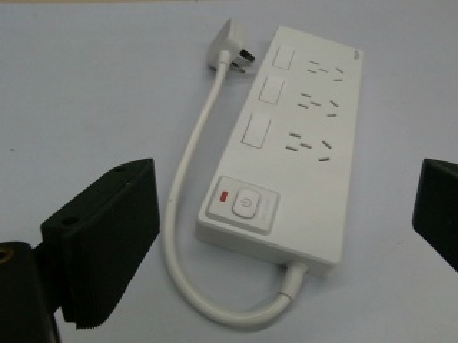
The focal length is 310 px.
which farther the plug at <226, 49> vs the white plastic power strip at <274, 209>	the plug
the white plastic power strip at <274, 209> physical width	8.4 centimetres
